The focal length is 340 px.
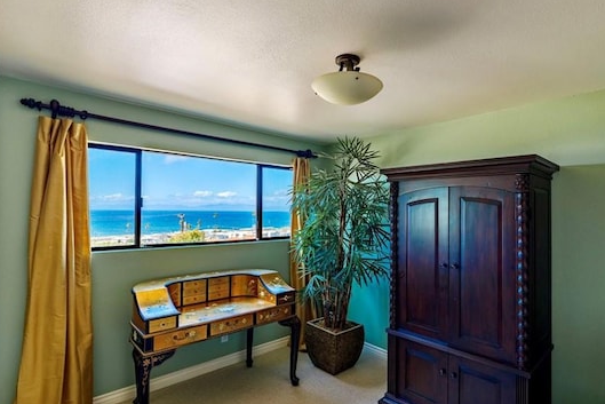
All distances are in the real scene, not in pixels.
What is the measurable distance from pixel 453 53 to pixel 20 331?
3144 mm

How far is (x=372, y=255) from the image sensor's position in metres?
3.26

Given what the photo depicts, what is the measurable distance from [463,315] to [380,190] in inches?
51.7

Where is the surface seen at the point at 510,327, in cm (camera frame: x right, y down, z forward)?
(129, 78, 199)

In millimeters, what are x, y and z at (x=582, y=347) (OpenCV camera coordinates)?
(1922, 996, 2181)

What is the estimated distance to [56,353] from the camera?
7.56 ft

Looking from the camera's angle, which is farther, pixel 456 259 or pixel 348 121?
pixel 348 121

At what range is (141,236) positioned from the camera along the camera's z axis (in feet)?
9.41

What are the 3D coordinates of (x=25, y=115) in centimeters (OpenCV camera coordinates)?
(-181, -57, 233)

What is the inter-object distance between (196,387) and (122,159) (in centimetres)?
198

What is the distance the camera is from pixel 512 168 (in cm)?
195

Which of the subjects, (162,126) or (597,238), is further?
(162,126)

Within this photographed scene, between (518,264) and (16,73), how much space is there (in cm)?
332

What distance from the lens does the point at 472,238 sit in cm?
217

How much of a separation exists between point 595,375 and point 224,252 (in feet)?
9.86

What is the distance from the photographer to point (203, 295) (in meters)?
2.90

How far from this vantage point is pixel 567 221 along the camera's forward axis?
7.43ft

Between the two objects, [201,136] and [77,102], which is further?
[201,136]

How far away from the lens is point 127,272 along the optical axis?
2742 mm

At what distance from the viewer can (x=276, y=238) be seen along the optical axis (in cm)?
372

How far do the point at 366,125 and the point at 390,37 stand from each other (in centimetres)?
167

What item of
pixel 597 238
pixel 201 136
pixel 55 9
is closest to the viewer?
pixel 55 9

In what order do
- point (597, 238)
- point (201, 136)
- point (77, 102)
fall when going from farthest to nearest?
point (201, 136)
point (77, 102)
point (597, 238)
